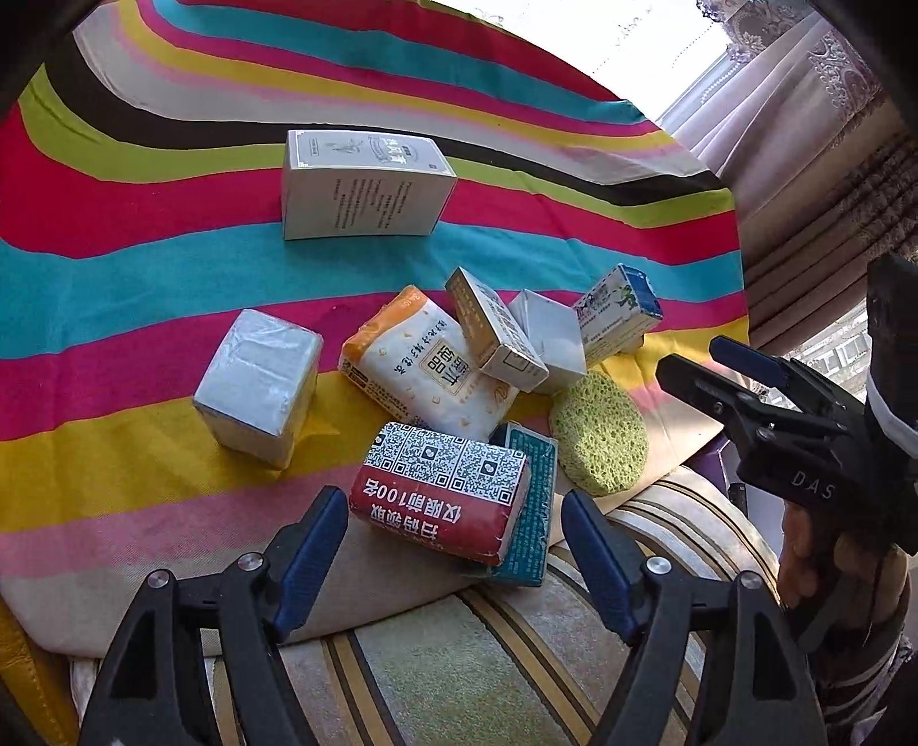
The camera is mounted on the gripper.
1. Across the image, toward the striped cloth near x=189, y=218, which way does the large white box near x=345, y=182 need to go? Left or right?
left
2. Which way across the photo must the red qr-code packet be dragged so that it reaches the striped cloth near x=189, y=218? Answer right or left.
left
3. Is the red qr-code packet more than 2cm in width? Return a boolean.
True
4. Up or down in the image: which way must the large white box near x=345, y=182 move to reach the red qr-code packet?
down
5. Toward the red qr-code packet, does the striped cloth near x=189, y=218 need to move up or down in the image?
down
